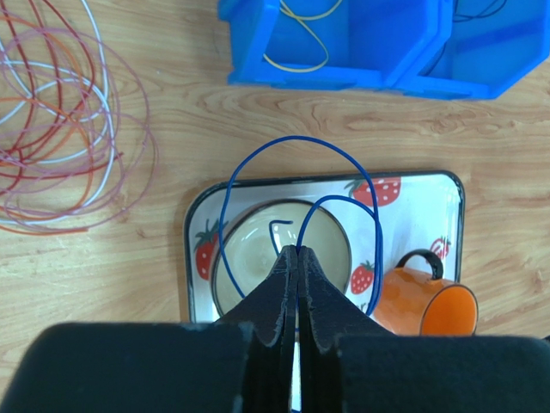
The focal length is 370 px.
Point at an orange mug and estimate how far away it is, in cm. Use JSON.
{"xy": [428, 305], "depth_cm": 37.5}
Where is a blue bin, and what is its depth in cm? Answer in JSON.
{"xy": [382, 36], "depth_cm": 34.1}
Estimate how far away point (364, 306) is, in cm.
44.7
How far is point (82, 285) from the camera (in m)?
0.31
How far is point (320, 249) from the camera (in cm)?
35.2
